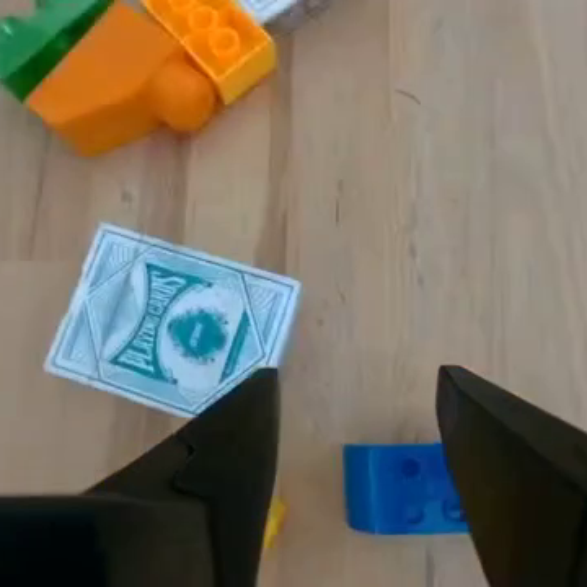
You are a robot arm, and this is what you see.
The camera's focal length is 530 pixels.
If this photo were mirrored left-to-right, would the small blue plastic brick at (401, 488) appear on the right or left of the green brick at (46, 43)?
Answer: Left.
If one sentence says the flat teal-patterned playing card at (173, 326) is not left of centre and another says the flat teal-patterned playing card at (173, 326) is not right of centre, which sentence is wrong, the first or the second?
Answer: The first.
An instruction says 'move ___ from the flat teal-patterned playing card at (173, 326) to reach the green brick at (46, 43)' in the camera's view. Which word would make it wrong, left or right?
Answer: Right.
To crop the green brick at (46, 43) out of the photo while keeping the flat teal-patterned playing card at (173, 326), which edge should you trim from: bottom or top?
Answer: Top.
